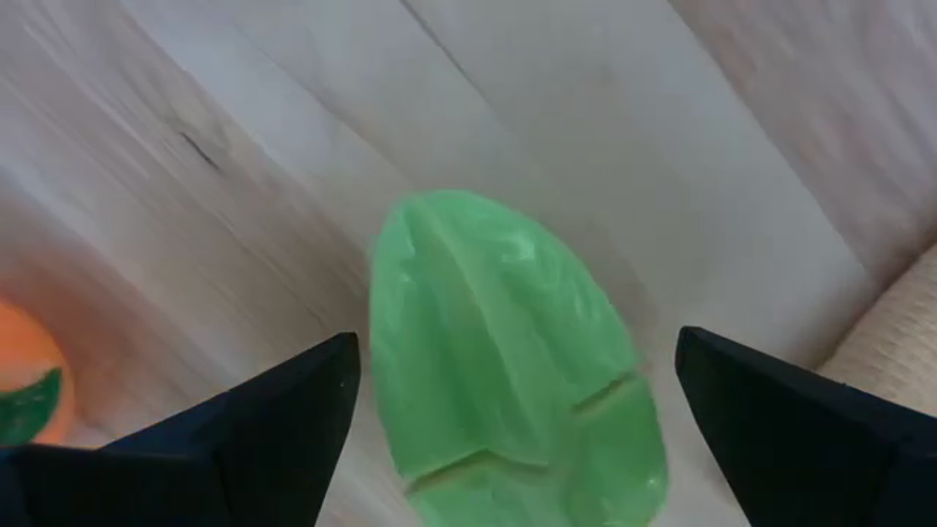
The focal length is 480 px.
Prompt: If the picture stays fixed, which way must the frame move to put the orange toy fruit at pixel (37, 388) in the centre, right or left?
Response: left

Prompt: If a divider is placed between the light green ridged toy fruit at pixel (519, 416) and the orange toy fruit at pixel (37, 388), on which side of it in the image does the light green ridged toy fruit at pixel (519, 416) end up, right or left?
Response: right

